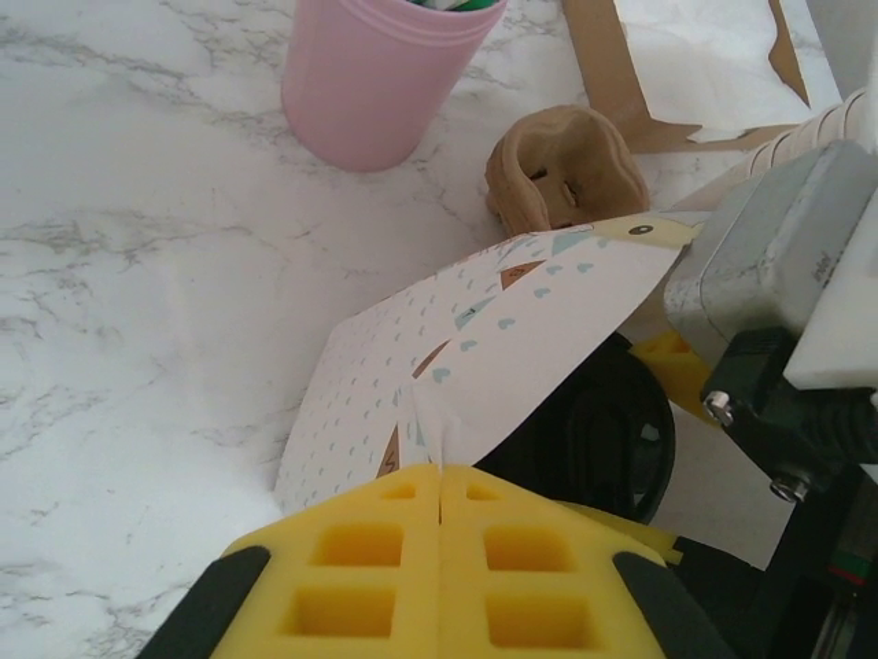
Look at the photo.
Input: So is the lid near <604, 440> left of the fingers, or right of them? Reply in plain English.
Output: Right, as far as I can tell.
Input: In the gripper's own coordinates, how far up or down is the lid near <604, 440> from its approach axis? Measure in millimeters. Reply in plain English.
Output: The gripper should go 58 millimeters down.
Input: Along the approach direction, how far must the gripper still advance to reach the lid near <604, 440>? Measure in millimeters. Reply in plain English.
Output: Approx. 83 millimeters.
